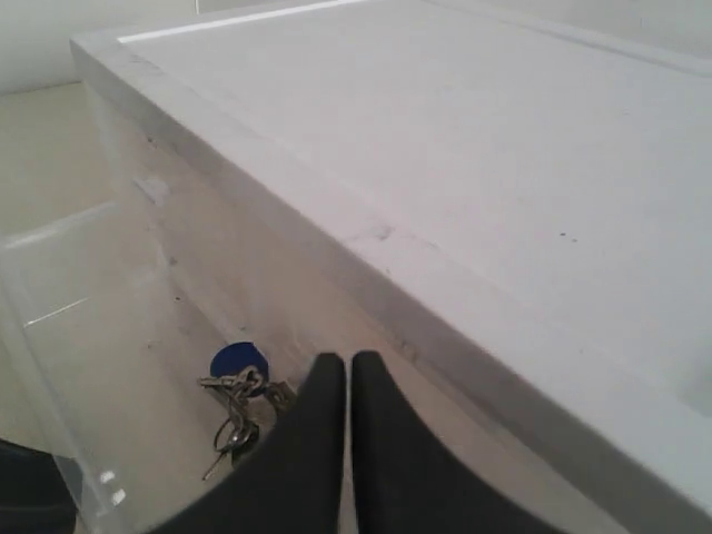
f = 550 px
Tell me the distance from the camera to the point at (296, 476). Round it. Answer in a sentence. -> The point at (296, 476) lies at roughly 7 centimetres from the camera.
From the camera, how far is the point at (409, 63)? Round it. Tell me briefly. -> The depth of the point at (409, 63) is 31 centimetres.
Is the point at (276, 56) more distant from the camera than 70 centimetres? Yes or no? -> No.
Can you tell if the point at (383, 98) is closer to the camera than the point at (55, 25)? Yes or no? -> Yes.
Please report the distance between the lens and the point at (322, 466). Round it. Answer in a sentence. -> Looking through the camera, the point at (322, 466) is about 7 centimetres away.
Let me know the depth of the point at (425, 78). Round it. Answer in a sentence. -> Measured from the camera, the point at (425, 78) is 29 centimetres away.
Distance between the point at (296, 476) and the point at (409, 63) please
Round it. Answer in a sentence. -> distance from the point at (296, 476) to the point at (409, 63) is roughly 27 centimetres
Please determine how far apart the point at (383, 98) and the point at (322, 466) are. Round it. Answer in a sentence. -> In the real scene, the point at (383, 98) and the point at (322, 466) are separated by 21 centimetres, point to point.
